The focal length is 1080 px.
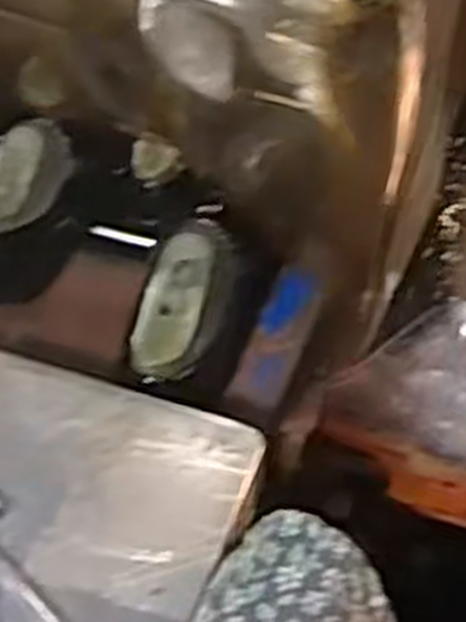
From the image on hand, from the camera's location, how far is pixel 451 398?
1.105 meters

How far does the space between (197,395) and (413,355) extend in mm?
444

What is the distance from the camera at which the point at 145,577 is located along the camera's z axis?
0.642 metres

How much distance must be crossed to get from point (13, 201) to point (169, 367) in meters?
0.180

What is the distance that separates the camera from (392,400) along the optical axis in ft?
3.846

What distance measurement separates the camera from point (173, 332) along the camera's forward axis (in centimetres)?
73.4

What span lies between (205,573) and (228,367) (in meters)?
0.195

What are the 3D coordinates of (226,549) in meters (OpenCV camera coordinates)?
(-0.003, 0.144, 0.650)

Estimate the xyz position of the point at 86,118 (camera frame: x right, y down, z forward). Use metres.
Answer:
(-0.115, -0.152, 0.876)

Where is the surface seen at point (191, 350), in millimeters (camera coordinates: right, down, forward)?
(-27, 27, 739)

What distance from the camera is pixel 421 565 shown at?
129.0 cm

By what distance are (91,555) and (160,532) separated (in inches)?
1.66

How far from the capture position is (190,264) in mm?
746

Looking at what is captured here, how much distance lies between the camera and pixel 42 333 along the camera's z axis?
0.834 metres

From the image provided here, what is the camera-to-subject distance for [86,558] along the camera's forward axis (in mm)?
652

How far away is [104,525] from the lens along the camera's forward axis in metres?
0.662
